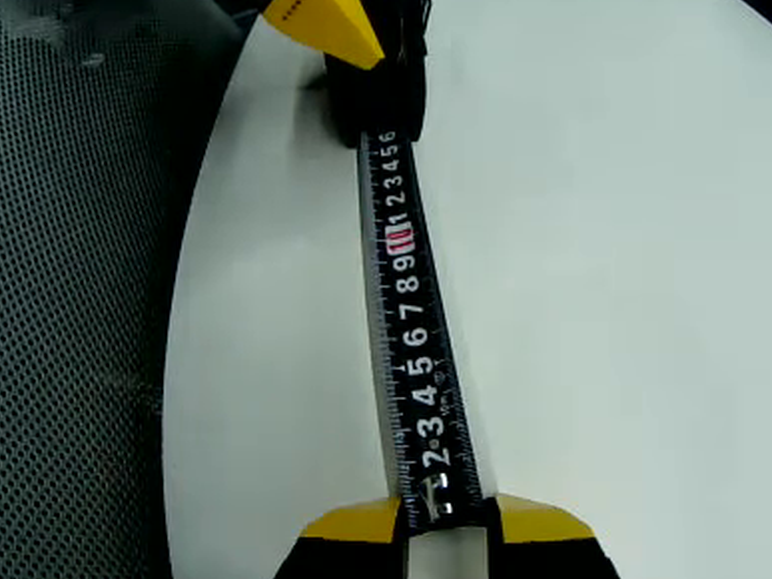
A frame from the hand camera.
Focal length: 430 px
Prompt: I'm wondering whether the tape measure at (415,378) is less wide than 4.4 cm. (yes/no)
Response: yes

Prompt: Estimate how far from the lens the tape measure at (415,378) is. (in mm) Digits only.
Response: 135

